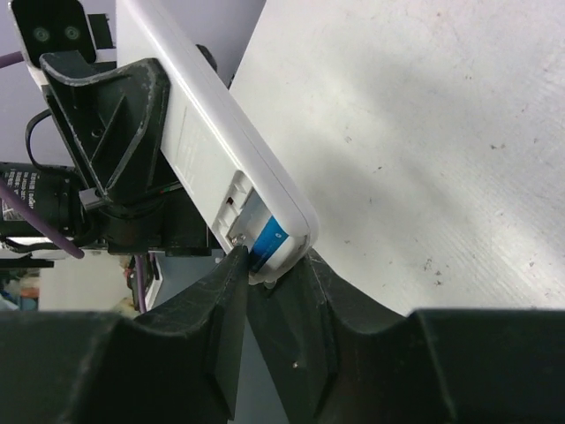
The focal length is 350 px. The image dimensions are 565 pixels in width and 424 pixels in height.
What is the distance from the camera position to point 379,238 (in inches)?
12.51

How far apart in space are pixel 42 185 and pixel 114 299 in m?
2.631

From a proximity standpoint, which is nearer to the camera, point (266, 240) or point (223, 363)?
point (223, 363)

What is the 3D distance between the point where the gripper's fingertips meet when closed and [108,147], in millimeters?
105

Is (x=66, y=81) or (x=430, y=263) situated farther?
(x=430, y=263)

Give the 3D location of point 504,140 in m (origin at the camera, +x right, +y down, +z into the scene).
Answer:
(0.155, -0.048, 0.239)

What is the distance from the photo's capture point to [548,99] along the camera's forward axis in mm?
220

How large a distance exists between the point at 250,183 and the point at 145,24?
0.077m

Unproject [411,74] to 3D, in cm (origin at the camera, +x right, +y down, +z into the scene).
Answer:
(11.5, -11.9, 30.2)

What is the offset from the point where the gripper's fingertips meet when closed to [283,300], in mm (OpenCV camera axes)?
(7, 89, 268)

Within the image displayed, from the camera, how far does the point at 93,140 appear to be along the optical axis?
188mm

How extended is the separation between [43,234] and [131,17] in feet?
0.646

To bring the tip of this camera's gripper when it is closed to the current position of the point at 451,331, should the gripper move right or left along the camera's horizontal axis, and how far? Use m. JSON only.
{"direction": "right", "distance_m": 0.019}

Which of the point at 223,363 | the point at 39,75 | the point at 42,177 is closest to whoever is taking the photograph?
the point at 223,363

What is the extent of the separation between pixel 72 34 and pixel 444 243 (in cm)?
30.6

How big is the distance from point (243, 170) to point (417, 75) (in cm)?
24.3

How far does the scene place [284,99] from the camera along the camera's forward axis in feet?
1.486

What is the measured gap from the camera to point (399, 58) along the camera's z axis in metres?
0.313

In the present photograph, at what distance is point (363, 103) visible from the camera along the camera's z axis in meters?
0.344

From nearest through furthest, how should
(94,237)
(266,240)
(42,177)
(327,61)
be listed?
1. (266,240)
2. (42,177)
3. (94,237)
4. (327,61)

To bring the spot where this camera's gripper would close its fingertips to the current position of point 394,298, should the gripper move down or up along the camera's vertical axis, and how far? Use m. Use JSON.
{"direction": "down", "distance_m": 0.057}

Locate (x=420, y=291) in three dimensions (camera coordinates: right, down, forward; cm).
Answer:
(11.3, 6.5, 28.0)

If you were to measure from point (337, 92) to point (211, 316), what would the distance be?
1.129 feet

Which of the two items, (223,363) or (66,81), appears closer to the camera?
(223,363)

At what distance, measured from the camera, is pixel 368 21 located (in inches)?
13.62

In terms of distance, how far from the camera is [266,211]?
125mm

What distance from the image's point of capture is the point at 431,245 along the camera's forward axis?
0.906 ft
